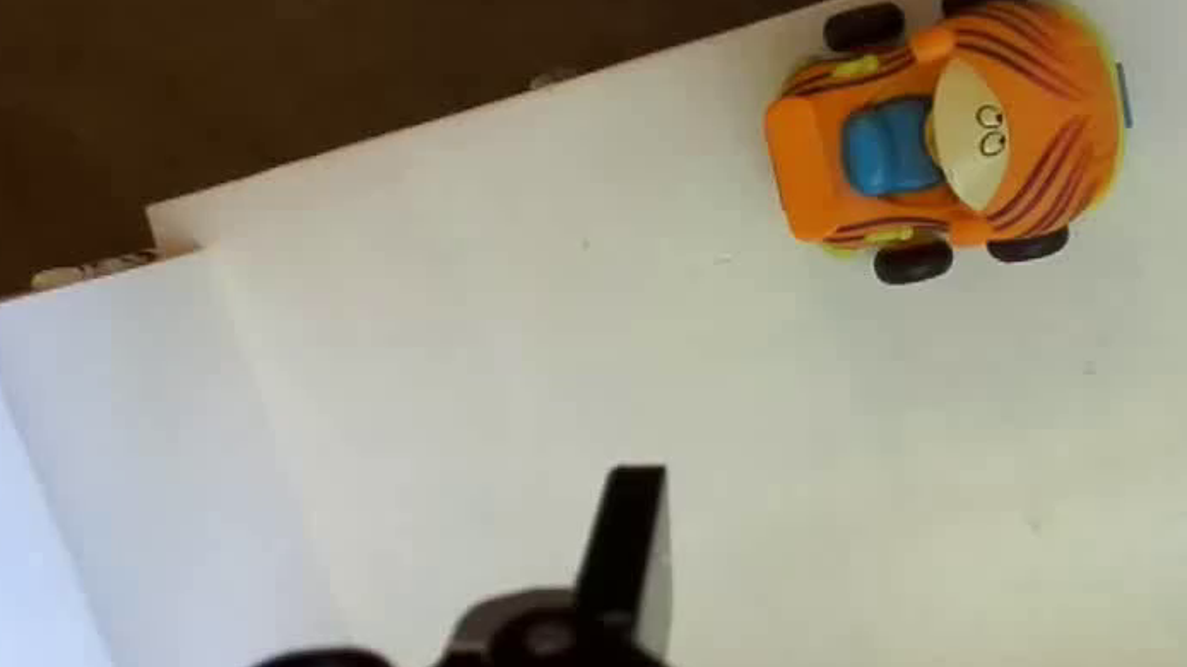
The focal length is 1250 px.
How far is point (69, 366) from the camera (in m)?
0.45
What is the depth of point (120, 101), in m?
1.42
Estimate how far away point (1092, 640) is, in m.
0.50
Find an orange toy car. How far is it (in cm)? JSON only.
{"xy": [946, 134], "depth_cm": 40.1}
